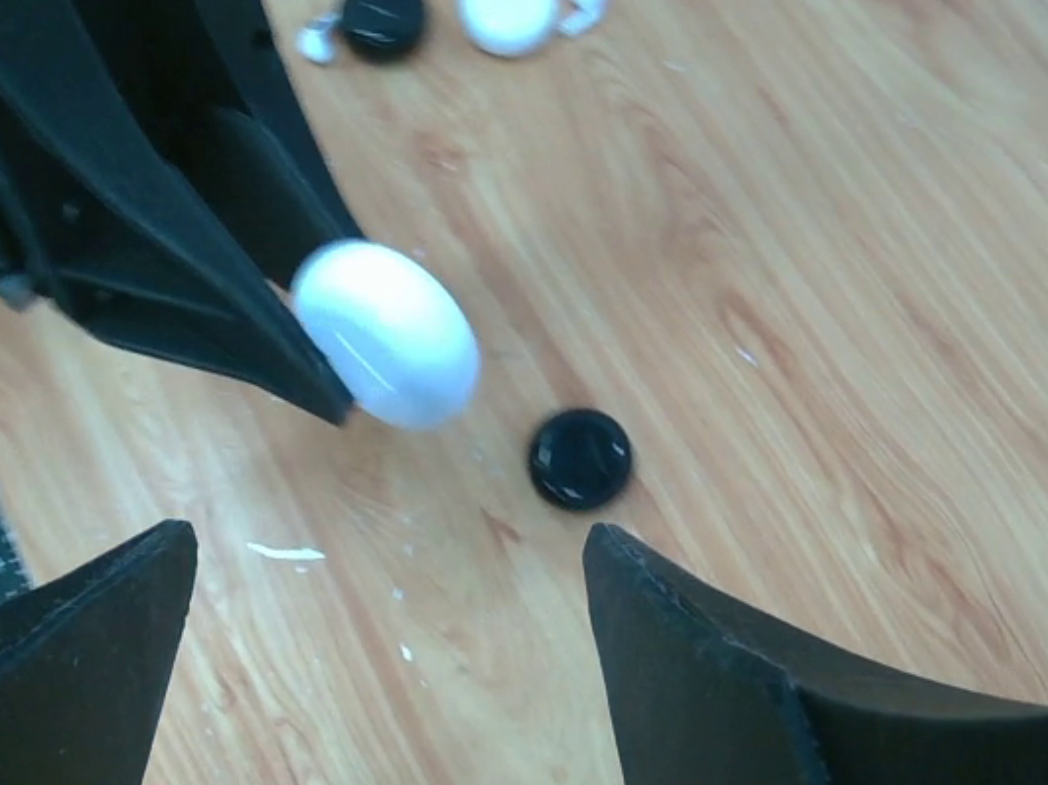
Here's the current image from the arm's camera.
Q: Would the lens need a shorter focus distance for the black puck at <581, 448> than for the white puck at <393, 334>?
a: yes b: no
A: b
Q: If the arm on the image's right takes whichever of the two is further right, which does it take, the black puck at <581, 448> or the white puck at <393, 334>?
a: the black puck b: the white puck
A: a
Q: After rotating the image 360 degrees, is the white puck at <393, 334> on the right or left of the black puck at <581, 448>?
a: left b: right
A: a
